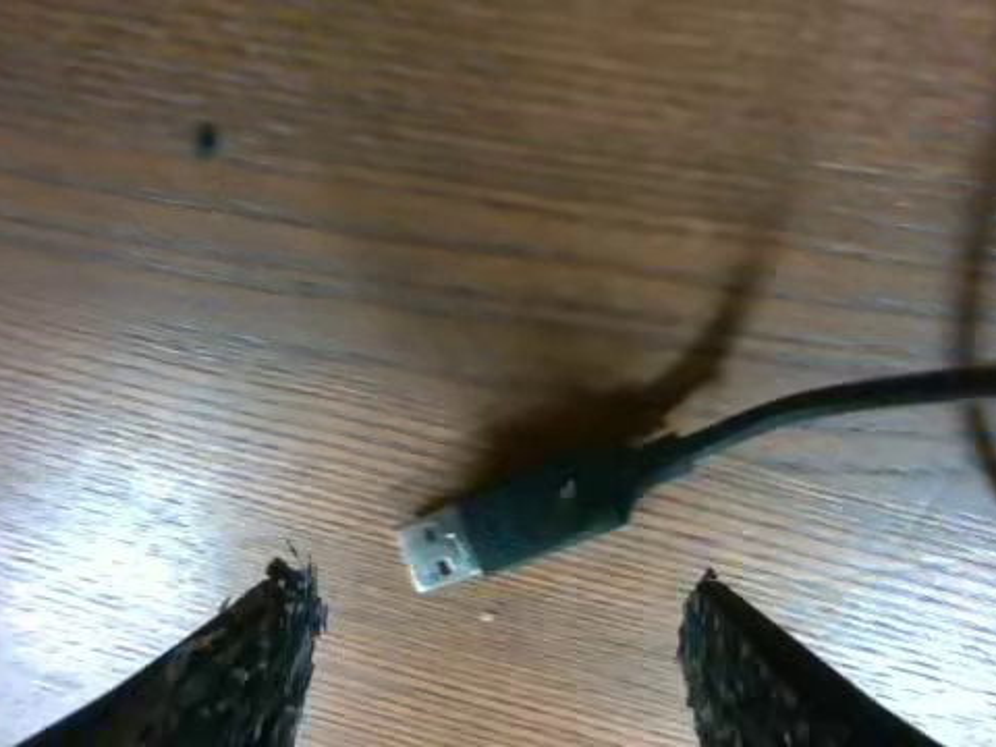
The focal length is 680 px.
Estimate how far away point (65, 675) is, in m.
0.142
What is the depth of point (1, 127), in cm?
11.2
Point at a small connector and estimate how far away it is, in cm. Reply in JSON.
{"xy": [563, 501], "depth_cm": 10.6}
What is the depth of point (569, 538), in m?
0.105
